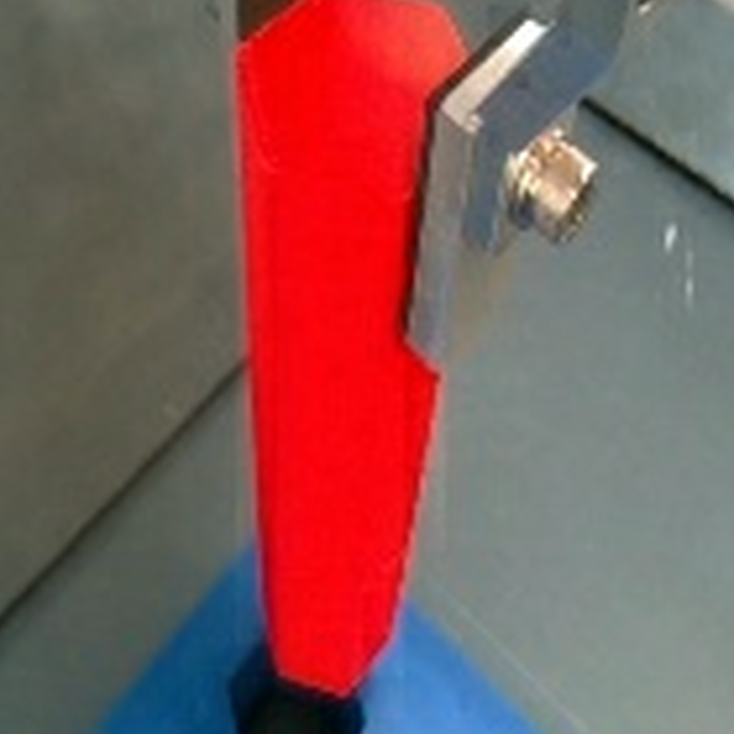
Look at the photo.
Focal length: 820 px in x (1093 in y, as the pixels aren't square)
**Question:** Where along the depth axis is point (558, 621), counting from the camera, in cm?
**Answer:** 34.3 cm

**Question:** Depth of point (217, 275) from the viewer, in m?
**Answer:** 0.374 m

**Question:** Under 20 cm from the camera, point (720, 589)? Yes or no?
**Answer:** No

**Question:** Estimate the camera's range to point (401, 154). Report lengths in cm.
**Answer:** 12.6 cm

